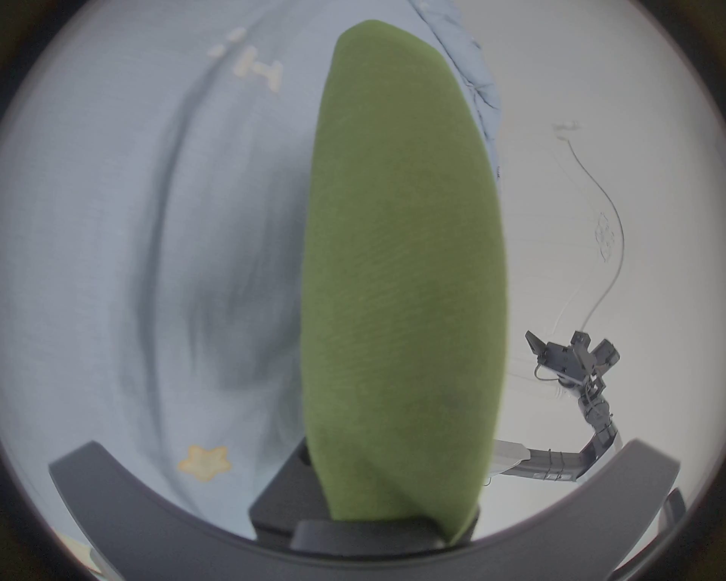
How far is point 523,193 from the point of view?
2.426 feet

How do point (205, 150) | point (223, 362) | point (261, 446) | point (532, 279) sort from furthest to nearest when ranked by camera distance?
point (532, 279) → point (261, 446) → point (223, 362) → point (205, 150)

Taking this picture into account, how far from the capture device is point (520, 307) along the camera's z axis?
0.71 m

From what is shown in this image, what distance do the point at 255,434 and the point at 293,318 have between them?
0.10 m

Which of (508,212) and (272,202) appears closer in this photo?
(272,202)

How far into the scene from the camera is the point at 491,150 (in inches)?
26.20

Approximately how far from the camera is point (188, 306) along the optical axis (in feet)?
0.25

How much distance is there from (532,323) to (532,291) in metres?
0.14

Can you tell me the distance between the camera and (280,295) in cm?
11.7

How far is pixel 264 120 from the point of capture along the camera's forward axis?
0.08m

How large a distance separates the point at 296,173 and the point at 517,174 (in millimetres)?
1211

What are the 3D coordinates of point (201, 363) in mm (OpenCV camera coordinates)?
(-89, 40, 84)

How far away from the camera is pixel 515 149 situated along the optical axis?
757mm

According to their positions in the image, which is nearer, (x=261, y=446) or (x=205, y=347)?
(x=205, y=347)

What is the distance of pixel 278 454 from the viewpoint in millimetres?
127

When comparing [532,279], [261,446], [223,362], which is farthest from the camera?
[532,279]

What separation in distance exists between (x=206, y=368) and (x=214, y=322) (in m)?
0.03

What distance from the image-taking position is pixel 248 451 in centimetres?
10.7

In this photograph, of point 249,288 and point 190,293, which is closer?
point 190,293

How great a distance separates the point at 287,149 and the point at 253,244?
6.3 centimetres

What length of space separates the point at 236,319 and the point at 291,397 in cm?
7.6

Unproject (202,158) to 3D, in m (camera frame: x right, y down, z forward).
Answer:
(-0.080, -0.066, 0.067)

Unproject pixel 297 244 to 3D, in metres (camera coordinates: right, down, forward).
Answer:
(-0.042, -0.030, 0.120)
